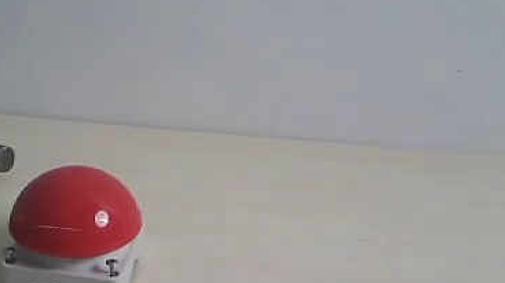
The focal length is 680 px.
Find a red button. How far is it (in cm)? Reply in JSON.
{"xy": [73, 212], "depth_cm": 44.9}
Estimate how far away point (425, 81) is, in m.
0.656
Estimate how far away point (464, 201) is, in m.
0.593
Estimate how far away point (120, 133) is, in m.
0.715
